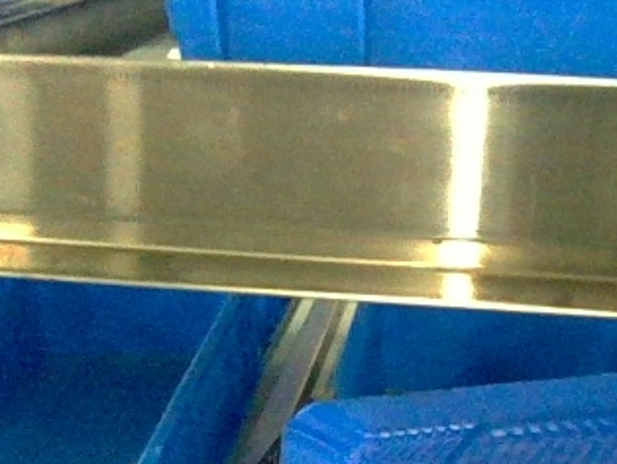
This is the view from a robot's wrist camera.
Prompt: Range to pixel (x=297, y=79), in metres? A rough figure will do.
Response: 0.30 m

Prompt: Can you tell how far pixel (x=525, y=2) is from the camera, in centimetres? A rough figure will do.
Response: 32 cm

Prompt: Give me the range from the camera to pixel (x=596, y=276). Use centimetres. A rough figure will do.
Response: 32 cm

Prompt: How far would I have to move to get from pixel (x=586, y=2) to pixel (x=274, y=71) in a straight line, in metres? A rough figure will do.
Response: 0.13 m

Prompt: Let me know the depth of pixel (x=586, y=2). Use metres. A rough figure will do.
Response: 0.32 m

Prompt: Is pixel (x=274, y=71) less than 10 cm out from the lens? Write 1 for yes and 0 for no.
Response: 0

